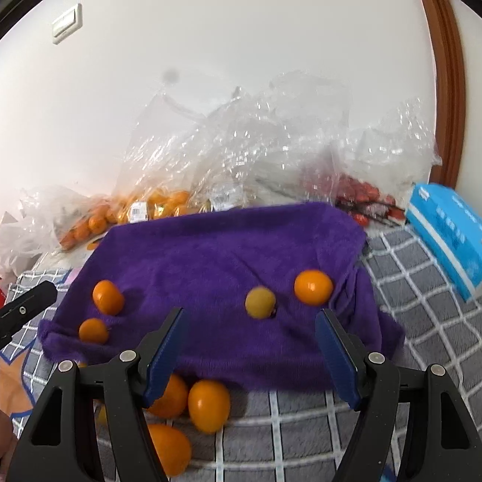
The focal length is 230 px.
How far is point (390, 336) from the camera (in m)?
0.154
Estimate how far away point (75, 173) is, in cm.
40.0
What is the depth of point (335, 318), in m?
0.097
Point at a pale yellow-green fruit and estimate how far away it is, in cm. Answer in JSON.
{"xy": [260, 303], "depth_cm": 19.3}
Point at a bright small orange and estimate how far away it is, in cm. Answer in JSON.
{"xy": [313, 287], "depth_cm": 19.2}
